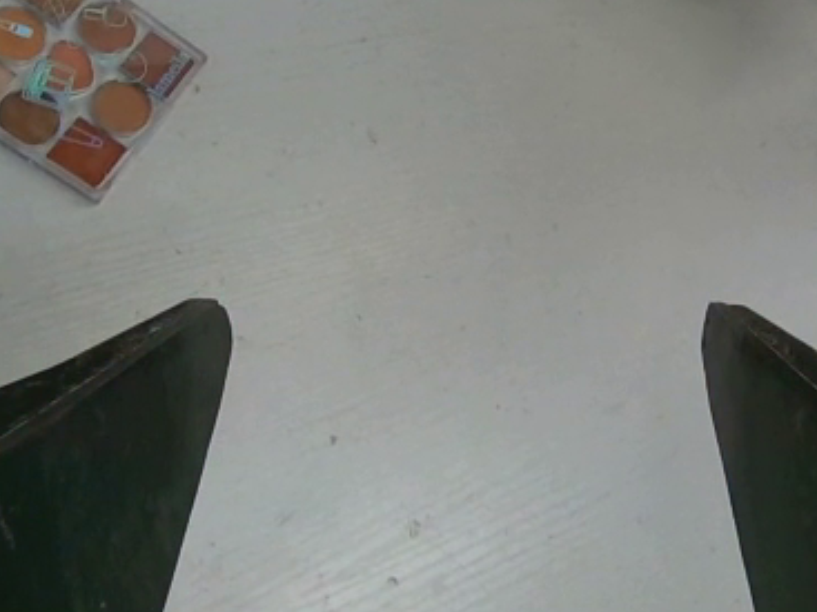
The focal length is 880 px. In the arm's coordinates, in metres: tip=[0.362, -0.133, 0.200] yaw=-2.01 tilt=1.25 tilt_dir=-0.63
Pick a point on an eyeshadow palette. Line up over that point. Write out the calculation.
Eyeshadow palette: pixel (56, 65)
Going straight down, the gripper lands at: (228, 416)
Offset right in the picture ≈ -0.071 m
Offset up in the picture ≈ 0.113 m
Picture right, in the arm's axes = (cos(yaw), sin(yaw)) = (cos(-2.01), sin(-2.01)) = (-0.425, -0.905)
Picture up, in the arm's axes = (-sin(yaw), cos(yaw)) = (0.905, -0.425)
Move = offset right · picture right + offset up · picture up = -0.071 · (-0.425, -0.905) + 0.113 · (0.905, -0.425) = (0.132, 0.016) m
Target = tip + move = (0.362, -0.133) + (0.132, 0.016) = (0.494, -0.117) m
Distance to move = √(0.132² + 0.016²) = 0.133 m
Already lined up (within 0.02 m)? 0.133 ≥ 0.02, so no
